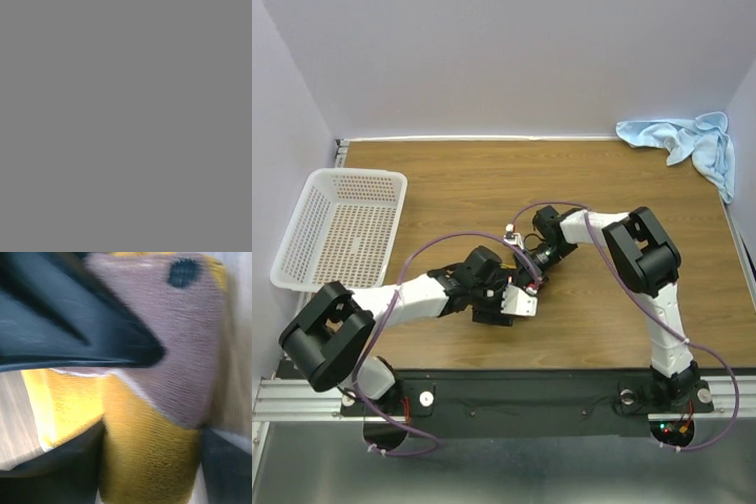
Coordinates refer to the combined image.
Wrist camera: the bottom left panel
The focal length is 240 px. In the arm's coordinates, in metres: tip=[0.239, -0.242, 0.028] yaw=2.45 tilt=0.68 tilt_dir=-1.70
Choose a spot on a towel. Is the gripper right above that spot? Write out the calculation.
Towel: pixel (184, 333)
Going straight down, the gripper lands at: (152, 418)
Offset right in the picture ≈ 0.025 m
Offset up in the picture ≈ 0.053 m
Picture right, in the arm's axes = (cos(yaw), sin(yaw)) = (cos(2.45), sin(2.45)) = (-0.770, 0.638)
Picture up, in the arm's axes = (-sin(yaw), cos(yaw)) = (-0.638, -0.770)
Move = offset right * picture right + offset up * picture up = 0.025 * (-0.770, 0.638) + 0.053 * (-0.638, -0.770) = (-0.053, -0.025) m
New position = tip + move = (0.239, -0.242) + (-0.053, -0.025) = (0.186, -0.267) m
Length of the move = sqrt((-0.053)^2 + (-0.025)^2) = 0.059 m
Lined up (within 0.02 m)? 0.059 >= 0.02, so no
